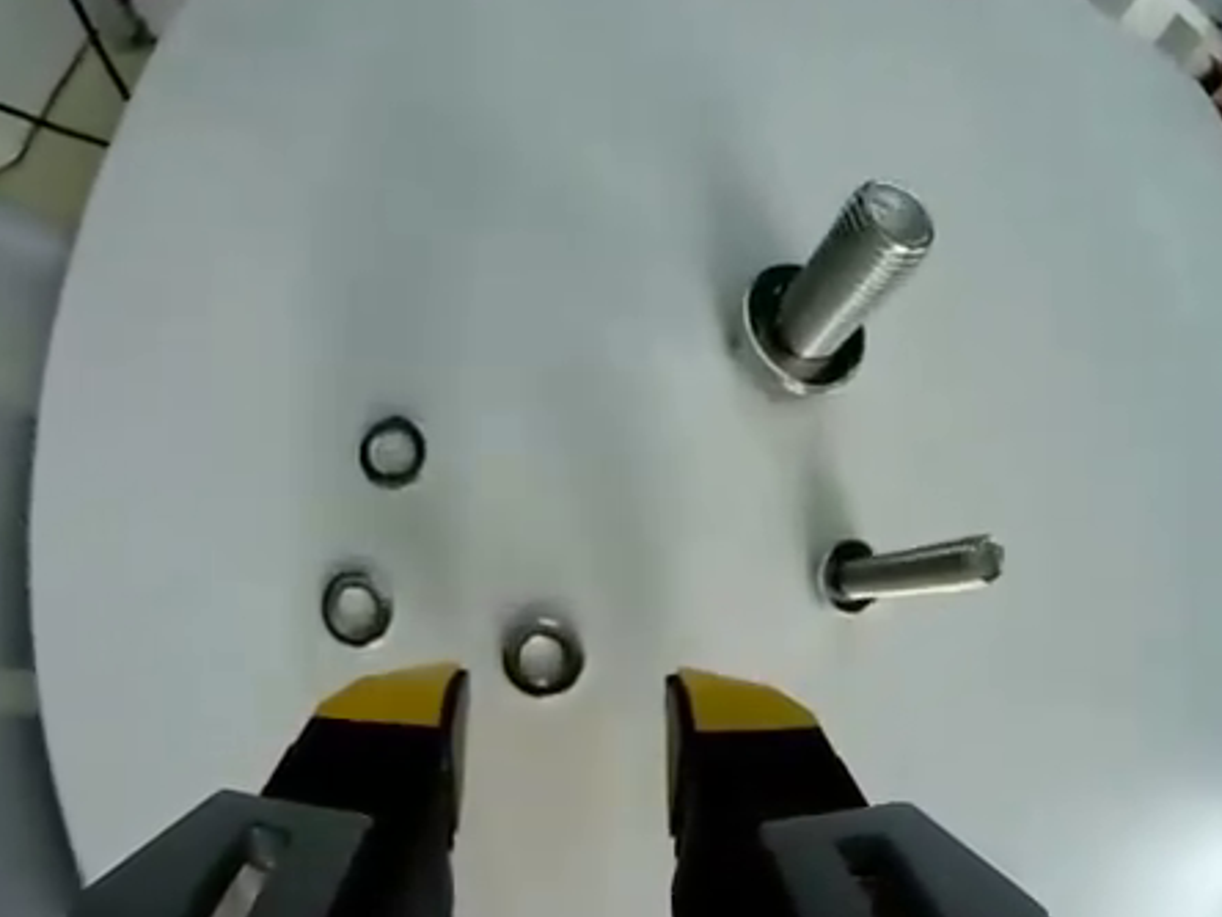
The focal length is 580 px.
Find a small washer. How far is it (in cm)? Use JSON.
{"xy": [394, 450], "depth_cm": 15.1}
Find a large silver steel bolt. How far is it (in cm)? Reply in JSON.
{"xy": [805, 315], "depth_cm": 12.5}
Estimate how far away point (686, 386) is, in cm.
15.5
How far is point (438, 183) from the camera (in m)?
0.18
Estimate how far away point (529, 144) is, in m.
0.18
